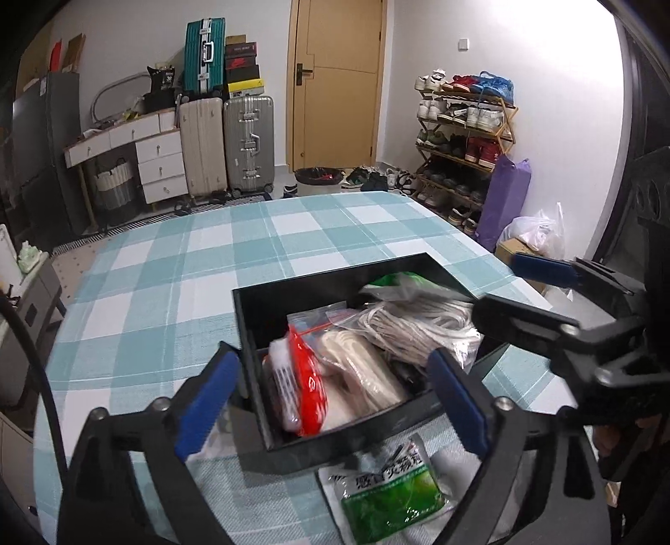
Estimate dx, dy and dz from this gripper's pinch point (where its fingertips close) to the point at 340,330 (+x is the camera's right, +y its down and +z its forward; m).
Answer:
(0.006, 0.003, 0.056)

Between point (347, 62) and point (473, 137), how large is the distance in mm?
1452

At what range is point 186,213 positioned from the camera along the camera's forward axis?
1.474 metres

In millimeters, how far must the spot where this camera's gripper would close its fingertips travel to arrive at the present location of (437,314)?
78

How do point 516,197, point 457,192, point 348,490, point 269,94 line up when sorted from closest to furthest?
point 348,490, point 516,197, point 457,192, point 269,94

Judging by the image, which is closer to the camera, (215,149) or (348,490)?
(348,490)

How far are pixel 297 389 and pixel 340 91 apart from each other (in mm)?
2501

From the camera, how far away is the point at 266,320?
200 mm

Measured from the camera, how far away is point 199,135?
1.338 metres

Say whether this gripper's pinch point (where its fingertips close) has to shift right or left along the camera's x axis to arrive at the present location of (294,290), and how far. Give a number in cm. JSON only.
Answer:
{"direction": "left", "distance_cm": 2.9}

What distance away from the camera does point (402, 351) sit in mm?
165

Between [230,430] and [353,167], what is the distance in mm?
2622

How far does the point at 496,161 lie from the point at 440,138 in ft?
1.574

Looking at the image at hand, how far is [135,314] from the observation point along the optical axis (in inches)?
9.35

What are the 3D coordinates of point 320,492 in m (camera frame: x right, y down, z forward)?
(-0.009, 0.142, 0.128)

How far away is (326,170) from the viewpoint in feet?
4.307

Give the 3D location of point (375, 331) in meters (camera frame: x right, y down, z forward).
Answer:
(0.030, 0.038, 0.180)

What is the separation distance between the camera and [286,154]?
2.122 meters

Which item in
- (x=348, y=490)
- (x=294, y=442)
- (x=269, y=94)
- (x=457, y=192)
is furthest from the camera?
(x=269, y=94)

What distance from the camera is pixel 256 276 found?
0.309 m

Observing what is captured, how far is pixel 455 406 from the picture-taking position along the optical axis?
0.075 meters

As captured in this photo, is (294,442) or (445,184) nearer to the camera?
(294,442)

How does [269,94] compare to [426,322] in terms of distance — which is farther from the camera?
[269,94]

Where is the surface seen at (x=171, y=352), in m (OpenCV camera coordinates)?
(-0.157, 0.071, 0.207)

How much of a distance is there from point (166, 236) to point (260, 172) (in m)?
1.466

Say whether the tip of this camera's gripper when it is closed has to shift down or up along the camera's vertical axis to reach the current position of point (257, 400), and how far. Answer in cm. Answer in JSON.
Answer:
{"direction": "down", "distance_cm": 2.5}

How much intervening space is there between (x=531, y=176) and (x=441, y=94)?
2.488 ft
